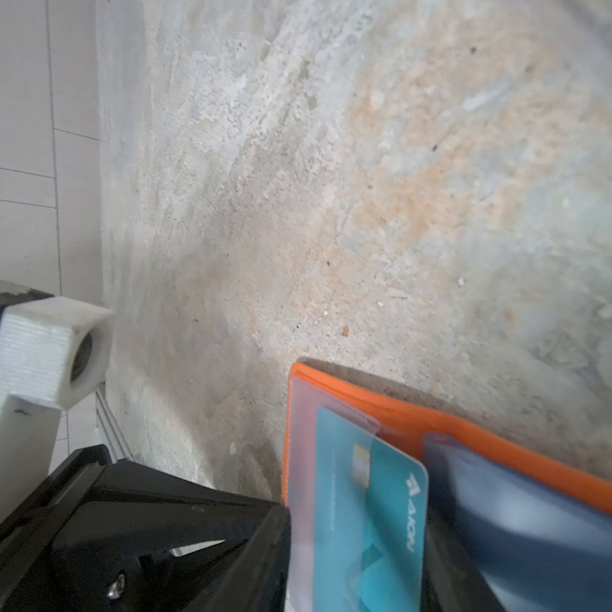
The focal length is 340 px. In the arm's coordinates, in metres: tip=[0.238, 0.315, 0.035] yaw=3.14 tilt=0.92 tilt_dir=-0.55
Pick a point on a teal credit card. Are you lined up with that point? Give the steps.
Teal credit card: pixel (368, 519)
Where the gripper would land if lowered straight down: (370, 512)
Gap right in the image ≈ -0.001 m
Gap up in the image ≈ -0.003 m
Image right, in the arm's axes = (cos(yaw), sin(yaw)) = (cos(3.14), sin(3.14)) = (-1.000, 0.002)
Image up, in the arm's axes = (-sin(yaw), cos(yaw)) = (-0.002, -1.000)
Move = gap right · image right + gap up · image up = -0.001 · (-1.000, 0.002) + (-0.003) · (-0.002, -1.000) = (0.001, 0.003) m
Goal = tip + move = (0.238, 0.315) + (0.001, 0.003) = (0.239, 0.318) m
Length of the move = √(0.001² + 0.003²) = 0.003 m
Lined up (within 0.02 m)? 0.003 < 0.02, so yes
